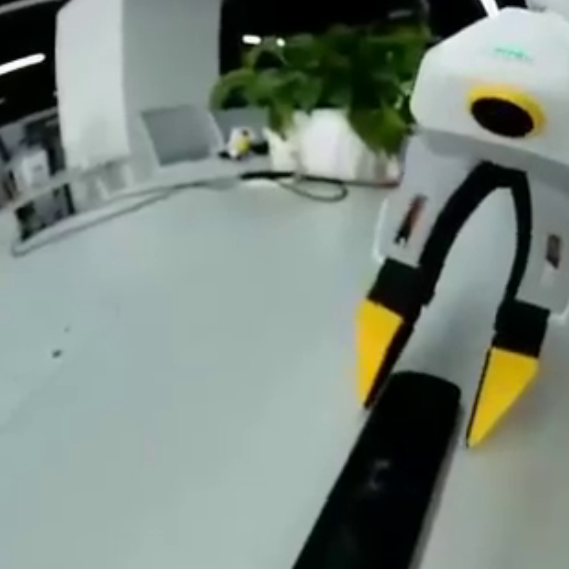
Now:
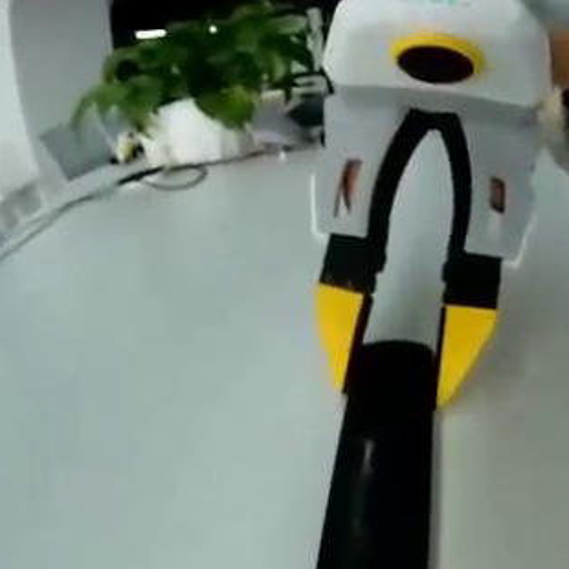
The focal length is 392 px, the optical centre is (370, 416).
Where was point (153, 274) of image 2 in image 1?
[326, 287]
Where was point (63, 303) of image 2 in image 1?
[201, 290]
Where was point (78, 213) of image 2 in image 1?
[190, 196]
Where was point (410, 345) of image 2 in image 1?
moved
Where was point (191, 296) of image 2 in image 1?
hidden
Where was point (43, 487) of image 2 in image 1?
[208, 521]
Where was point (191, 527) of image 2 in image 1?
out of view
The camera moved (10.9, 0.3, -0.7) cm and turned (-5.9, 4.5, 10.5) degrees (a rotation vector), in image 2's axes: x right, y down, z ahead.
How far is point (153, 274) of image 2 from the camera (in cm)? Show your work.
Match in image 1: (326, 287)
Lens distortion: too large to triangulate
Depth by eye ≈ 28.1 cm
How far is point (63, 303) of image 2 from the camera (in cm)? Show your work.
Match in image 1: (201, 290)
Lens distortion: too large to triangulate
Depth by eye ≈ 27.3 cm
